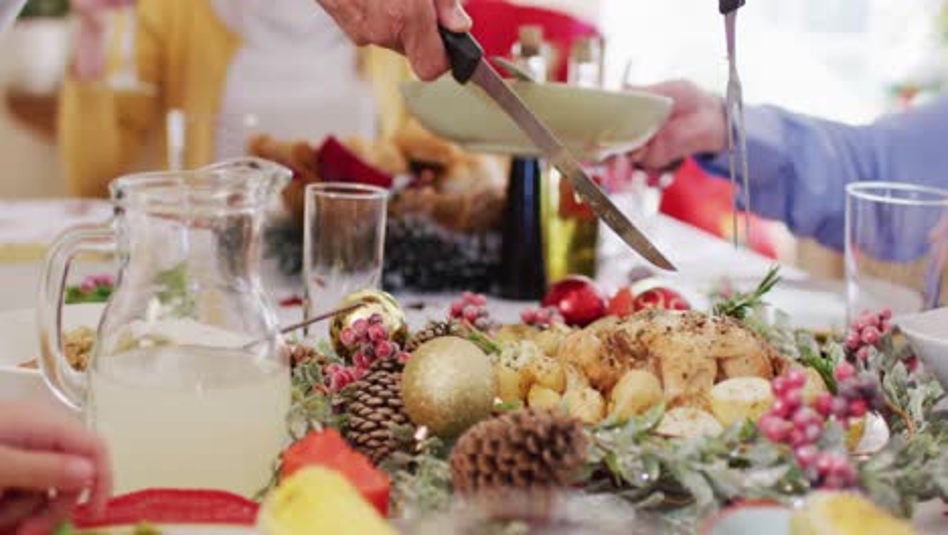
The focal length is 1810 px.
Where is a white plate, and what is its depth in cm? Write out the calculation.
Position in the image: (551, 104)
Edges: (408, 106), (663, 122)
Span in pixels = √((663 - 408)² + (122 - 106)²) = 256 px
Actual span ≈ 26.2 cm
Depth = focal length · actual span / span in pixels = 1810 · 26.2 / 256 = 185.2 cm
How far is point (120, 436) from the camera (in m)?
1.19
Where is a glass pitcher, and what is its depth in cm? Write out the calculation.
Position in the image: (181, 333)
Edges: (177, 175), (181, 487)
Span in pixels = √((181 - 177)² + (487 - 175)²) = 312 px
Actual span ≈ 20.7 cm
Depth = focal length · actual span / span in pixels = 1810 · 20.7 / 312 = 120.1 cm
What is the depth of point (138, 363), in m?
1.20
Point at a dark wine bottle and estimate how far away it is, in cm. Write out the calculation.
Position in the image: (523, 234)
Edges: (521, 298), (525, 159)
Span in pixels = √((525 - 521)² + (298 - 159)²) = 139 px
Actual span ≈ 15.6 cm
Depth = focal length · actual span / span in pixels = 1810 · 15.6 / 139 = 203.1 cm
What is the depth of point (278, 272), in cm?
203.2
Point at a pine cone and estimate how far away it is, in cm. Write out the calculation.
Position in the image: (519, 461)
Edges: (452, 481), (588, 442)
Span in pixels = √((588 - 452)² + (481 - 442)²) = 141 px
Actual span ≈ 9.1 cm
Depth = focal length · actual span / span in pixels = 1810 · 9.1 / 141 = 116.8 cm
